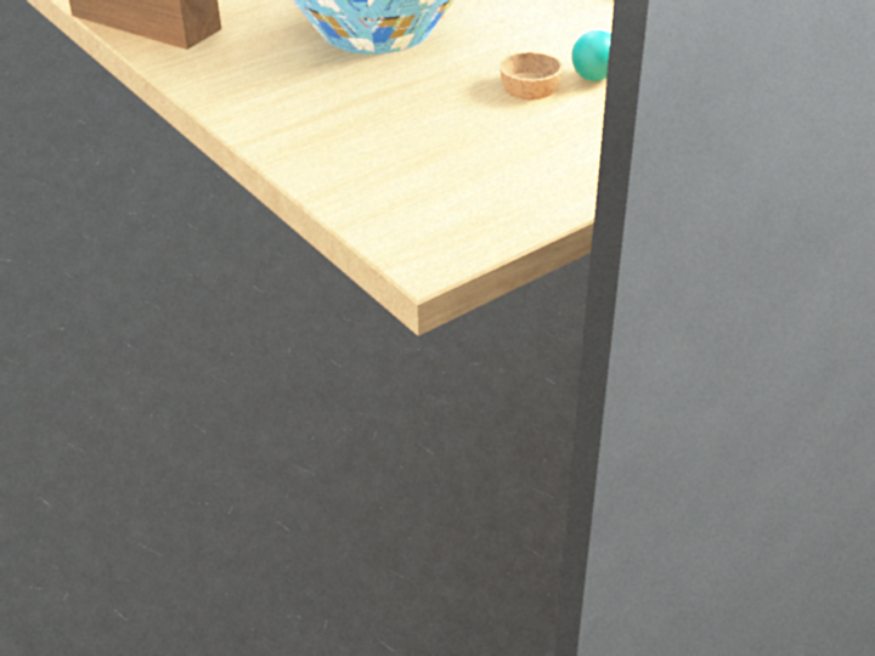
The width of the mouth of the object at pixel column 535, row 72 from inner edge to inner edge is 4.8 centimetres.
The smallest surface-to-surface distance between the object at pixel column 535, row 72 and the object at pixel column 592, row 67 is 1.0 centimetres.
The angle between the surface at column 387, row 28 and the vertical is 33 deg.
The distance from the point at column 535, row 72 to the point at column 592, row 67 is 5.4 centimetres.
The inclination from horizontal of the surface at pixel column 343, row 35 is 56 deg.
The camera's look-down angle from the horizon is 39 deg.
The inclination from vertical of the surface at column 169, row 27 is 0 deg.
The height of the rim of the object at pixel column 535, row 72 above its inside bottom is 1.7 centimetres.
